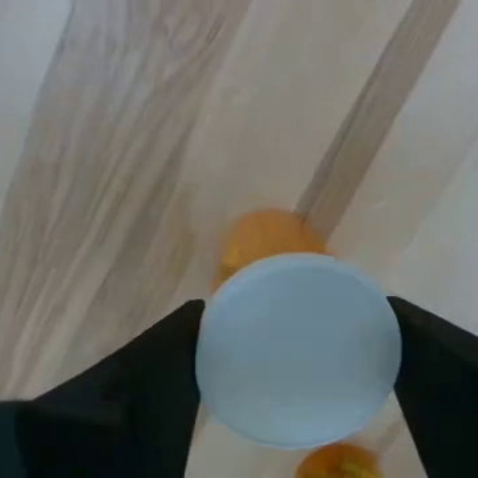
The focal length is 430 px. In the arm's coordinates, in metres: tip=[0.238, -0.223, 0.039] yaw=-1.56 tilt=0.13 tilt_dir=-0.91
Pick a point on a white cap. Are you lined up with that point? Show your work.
White cap: at (298, 348)
Spot straight below the gripper: (292, 318)
Gap right in the image ≈ -0.003 m
Gap up in the image ≈ 0.004 m
Image right, in the arm's axes = (cos(yaw), sin(yaw)) = (cos(-1.56), sin(-1.56)) = (0.011, -1.000)
Image up, in the arm's axes = (-sin(yaw), cos(yaw)) = (1.000, 0.011)
Move = gap right × image right + gap up × image up = -0.003 × (0.011, -1.000) + 0.004 × (1.000, 0.011) = (0.004, 0.003) m
New position = tip + move = (0.238, -0.223) + (0.004, 0.003) = (0.242, -0.220) m
Distance to move = √(0.004² + 0.003²) = 0.005 m
Lined up (within 0.02 m)? 0.005 < 0.02, so yes
